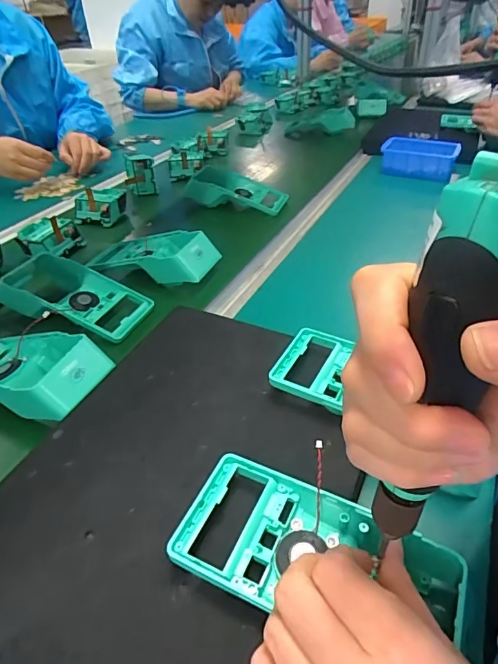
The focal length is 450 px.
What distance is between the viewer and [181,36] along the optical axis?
52.76 inches

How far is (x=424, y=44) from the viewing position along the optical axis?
5.902 feet

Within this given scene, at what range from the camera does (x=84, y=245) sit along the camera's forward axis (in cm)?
71.4

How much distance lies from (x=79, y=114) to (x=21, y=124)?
132 mm

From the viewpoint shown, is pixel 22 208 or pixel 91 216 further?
pixel 22 208

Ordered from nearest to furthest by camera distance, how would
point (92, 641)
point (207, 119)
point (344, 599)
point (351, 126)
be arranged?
1. point (344, 599)
2. point (92, 641)
3. point (351, 126)
4. point (207, 119)

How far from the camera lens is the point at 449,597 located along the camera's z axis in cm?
30.5

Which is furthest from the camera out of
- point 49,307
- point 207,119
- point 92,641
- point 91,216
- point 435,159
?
point 207,119

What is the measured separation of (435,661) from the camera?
0.184 meters

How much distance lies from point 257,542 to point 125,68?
1.455 m

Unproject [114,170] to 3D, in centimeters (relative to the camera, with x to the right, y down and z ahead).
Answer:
(-29.8, -36.0, 97.4)

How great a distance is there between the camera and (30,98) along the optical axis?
1.010 meters

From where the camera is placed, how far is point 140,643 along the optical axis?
271 mm

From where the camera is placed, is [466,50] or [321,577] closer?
[321,577]

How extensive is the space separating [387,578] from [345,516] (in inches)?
2.64

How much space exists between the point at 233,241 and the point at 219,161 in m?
0.410

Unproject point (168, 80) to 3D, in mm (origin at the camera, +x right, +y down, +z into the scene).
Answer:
(-261, -818, 1398)

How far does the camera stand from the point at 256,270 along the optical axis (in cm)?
63.2

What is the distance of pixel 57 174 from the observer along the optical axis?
957mm

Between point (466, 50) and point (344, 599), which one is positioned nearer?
point (344, 599)

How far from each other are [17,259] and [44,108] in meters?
0.559

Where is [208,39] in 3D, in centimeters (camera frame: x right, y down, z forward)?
(-13.2, -95.1, 138.7)

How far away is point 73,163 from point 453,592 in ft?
3.149
